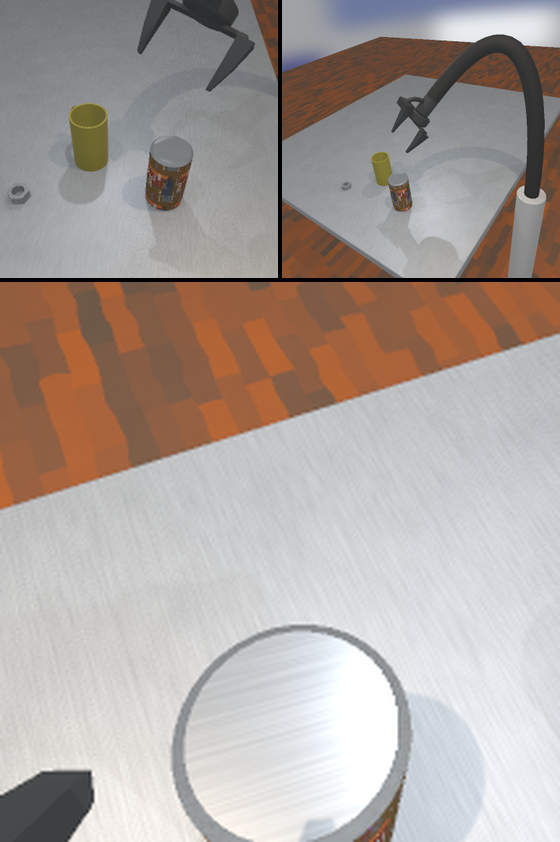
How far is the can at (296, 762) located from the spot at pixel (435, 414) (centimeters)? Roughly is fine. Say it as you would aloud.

Twenty-six centimetres

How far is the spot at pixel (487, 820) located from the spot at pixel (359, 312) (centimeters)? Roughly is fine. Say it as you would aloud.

One hundred twenty-eight centimetres

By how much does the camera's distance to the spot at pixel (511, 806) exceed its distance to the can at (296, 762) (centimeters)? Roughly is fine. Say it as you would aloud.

Ten centimetres

